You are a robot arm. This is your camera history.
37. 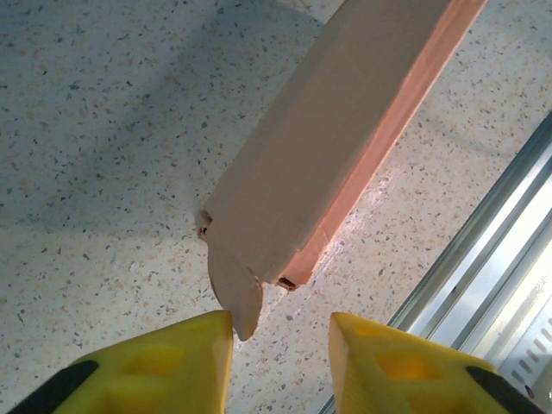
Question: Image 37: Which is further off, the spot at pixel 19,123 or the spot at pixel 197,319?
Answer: The spot at pixel 19,123

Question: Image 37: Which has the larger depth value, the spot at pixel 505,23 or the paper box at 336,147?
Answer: The spot at pixel 505,23

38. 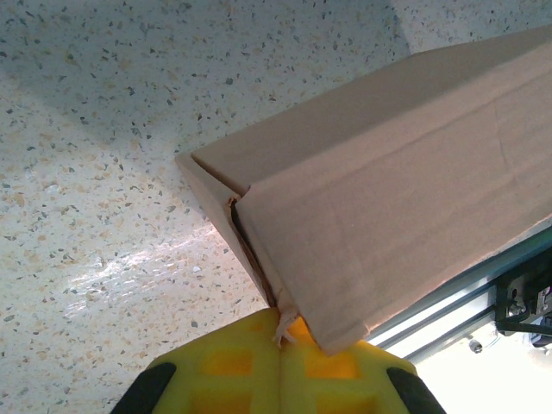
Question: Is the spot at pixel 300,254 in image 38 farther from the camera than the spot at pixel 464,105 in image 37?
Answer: No

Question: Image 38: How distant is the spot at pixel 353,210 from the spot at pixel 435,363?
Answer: 305 mm

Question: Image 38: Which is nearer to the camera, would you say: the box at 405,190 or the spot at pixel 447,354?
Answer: The box at 405,190

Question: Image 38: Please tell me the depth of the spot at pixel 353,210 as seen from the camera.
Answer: 74 mm

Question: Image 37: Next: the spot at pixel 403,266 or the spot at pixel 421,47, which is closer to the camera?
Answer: The spot at pixel 421,47

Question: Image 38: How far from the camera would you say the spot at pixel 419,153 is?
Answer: 80 mm

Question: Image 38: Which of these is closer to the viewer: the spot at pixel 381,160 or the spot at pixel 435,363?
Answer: The spot at pixel 381,160

